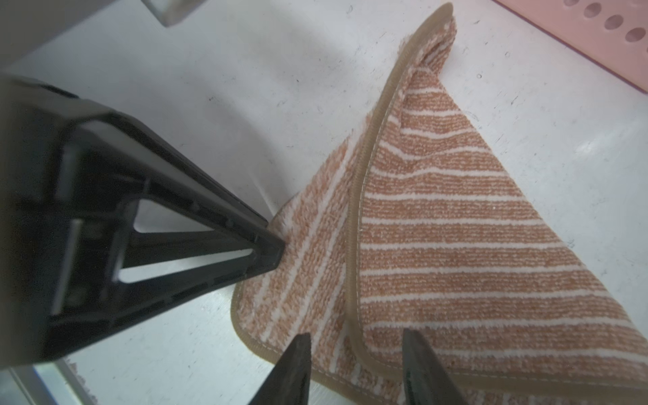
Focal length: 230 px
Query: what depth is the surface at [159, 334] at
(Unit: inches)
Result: 5.0 in
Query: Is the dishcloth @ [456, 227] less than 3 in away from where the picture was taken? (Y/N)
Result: N
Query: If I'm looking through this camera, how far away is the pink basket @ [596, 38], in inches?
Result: 5.8 in
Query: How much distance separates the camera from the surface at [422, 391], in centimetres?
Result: 6.6 cm
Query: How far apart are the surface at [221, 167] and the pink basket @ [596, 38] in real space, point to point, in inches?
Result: 10.1 in
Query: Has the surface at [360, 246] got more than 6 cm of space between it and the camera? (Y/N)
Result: Y
